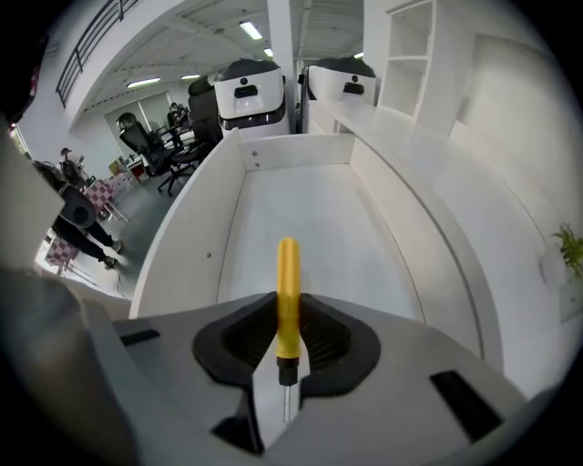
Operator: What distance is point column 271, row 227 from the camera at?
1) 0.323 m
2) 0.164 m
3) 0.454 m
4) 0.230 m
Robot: 4)
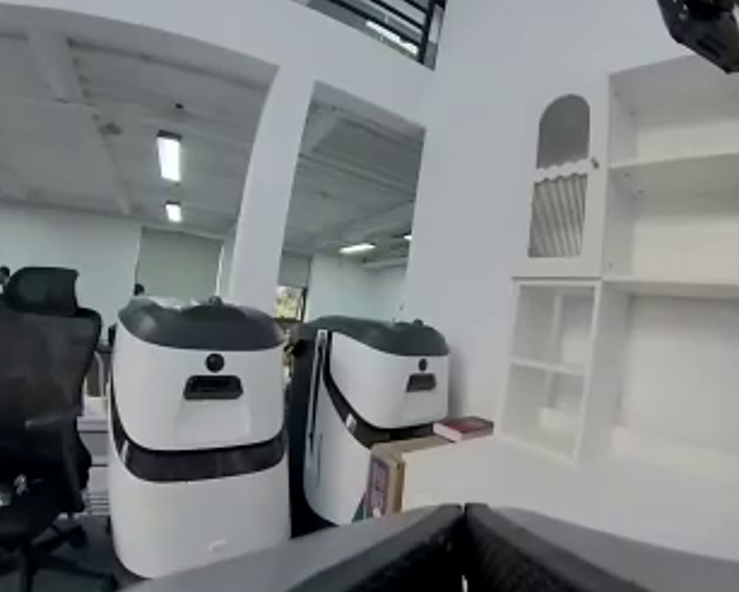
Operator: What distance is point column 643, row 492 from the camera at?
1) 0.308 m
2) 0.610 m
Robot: 2)
